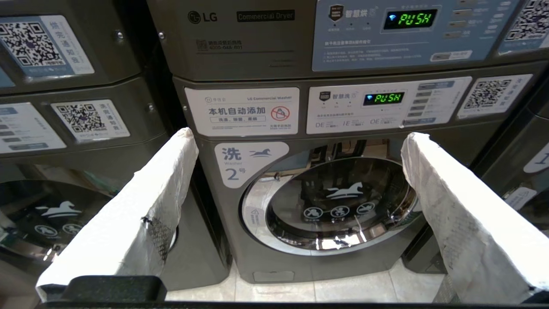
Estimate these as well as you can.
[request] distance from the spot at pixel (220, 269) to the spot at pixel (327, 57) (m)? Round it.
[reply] around 0.93 m
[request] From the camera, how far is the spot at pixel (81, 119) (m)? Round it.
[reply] around 0.48 m
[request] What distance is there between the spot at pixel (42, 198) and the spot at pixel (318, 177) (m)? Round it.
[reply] around 0.65 m
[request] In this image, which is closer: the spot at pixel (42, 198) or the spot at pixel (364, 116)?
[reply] the spot at pixel (364, 116)
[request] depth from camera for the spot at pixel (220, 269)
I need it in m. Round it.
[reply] around 1.09 m
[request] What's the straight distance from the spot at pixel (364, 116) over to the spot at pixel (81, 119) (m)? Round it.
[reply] around 0.50 m
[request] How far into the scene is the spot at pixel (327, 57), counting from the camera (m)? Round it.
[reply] around 0.42 m
